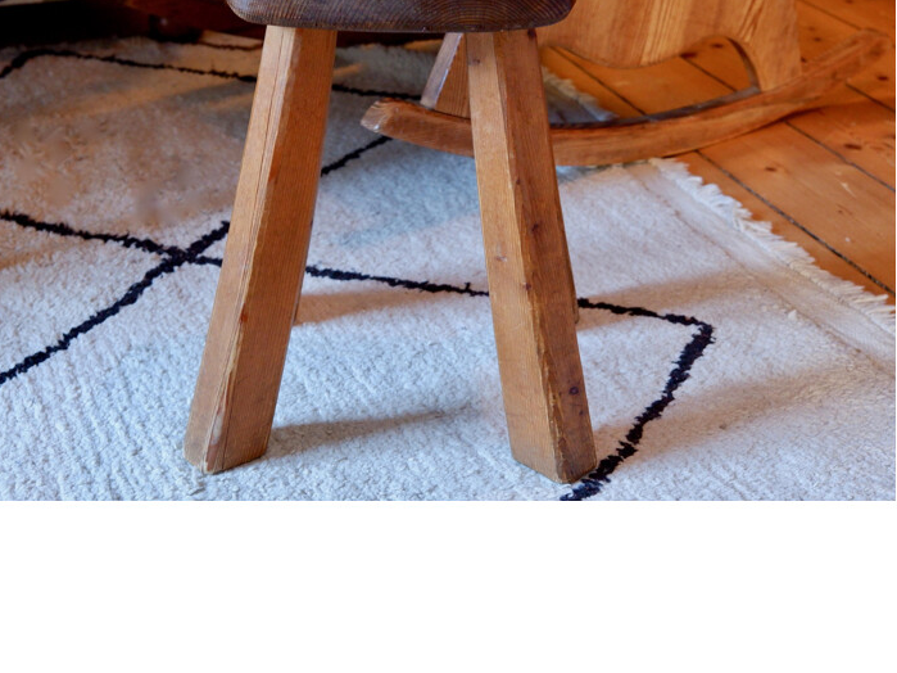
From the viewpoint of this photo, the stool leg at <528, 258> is 1.42 m away.
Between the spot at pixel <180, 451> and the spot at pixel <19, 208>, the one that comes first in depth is the spot at pixel <180, 451>.
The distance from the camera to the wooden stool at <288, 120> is 1.39 m.
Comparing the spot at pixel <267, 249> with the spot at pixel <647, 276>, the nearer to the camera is the spot at pixel <267, 249>.
